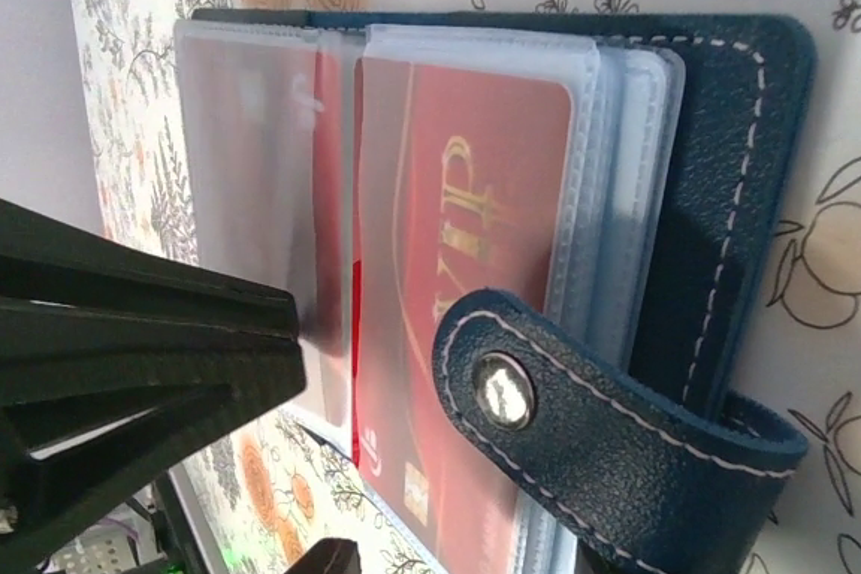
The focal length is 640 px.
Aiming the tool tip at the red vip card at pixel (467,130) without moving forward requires 0.2 centimeters to the left and 6.0 centimeters up.
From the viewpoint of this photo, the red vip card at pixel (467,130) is 8.8 centimeters away.
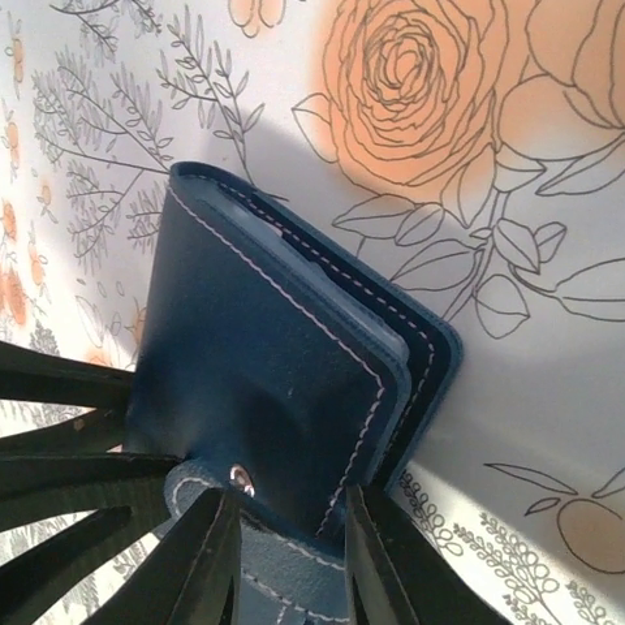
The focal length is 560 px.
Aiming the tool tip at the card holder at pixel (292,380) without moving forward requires 0.2 centimeters to the left and 1.8 centimeters up.
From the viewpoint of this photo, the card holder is 10.1 centimeters away.
